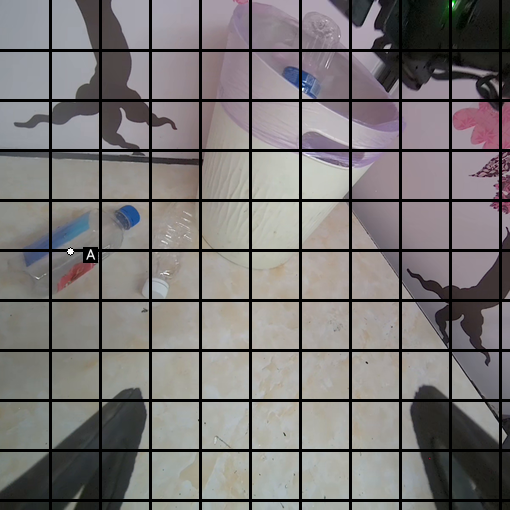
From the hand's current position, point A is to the left.
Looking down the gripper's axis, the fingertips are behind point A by 29 cm.
